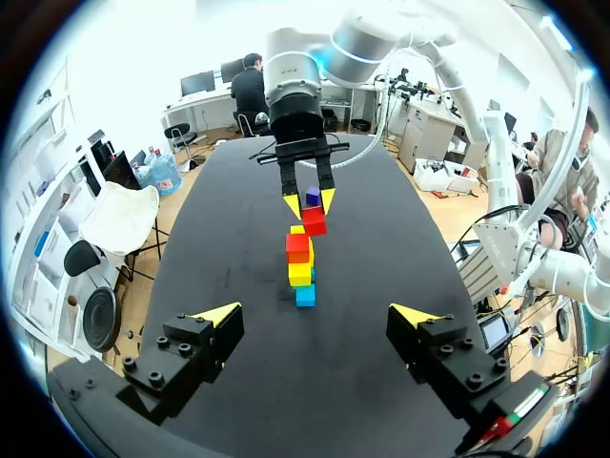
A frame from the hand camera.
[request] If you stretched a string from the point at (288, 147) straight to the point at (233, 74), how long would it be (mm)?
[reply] ~2980 mm
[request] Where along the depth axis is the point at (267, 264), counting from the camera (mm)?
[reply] ~380 mm
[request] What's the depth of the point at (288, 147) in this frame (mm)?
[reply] ~268 mm
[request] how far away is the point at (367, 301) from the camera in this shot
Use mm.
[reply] ~336 mm
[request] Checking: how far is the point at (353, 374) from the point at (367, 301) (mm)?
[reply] ~133 mm
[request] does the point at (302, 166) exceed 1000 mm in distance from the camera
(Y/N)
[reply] N
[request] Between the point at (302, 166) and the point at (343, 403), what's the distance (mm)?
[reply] ~608 mm
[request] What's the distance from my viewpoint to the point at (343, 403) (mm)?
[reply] ~221 mm
